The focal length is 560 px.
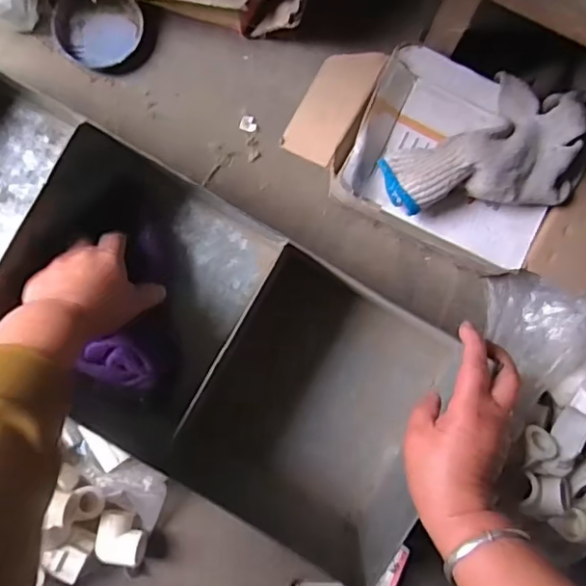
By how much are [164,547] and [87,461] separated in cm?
11.1

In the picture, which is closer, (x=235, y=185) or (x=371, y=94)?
(x=371, y=94)

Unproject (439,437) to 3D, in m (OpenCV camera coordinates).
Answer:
(0.101, 0.099, 0.388)

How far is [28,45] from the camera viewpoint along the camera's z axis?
554 mm

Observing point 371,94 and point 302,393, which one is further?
point 302,393

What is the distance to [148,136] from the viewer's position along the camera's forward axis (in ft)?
1.803

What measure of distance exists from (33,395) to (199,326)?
223mm

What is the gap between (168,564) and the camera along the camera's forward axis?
0.540 m

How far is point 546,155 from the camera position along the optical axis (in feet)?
1.359

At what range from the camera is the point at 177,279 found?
54.9cm

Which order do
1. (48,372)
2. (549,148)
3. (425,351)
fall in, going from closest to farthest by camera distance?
(48,372), (549,148), (425,351)

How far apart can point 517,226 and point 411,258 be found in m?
0.116

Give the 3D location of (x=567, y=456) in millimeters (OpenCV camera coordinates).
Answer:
(233, 138, 473)

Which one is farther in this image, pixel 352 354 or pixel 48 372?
pixel 352 354

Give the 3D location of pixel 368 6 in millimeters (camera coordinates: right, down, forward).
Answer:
(72, -274, 535)

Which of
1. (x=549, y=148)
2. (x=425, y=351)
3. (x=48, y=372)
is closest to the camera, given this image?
(x=48, y=372)

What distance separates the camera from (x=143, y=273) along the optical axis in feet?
1.673

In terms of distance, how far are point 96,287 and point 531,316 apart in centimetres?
35.9

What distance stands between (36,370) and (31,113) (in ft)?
1.053

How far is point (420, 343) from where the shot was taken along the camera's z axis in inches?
20.97

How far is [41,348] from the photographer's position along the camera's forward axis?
0.352 metres

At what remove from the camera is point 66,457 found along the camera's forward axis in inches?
20.72

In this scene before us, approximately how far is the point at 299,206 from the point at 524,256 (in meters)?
0.214
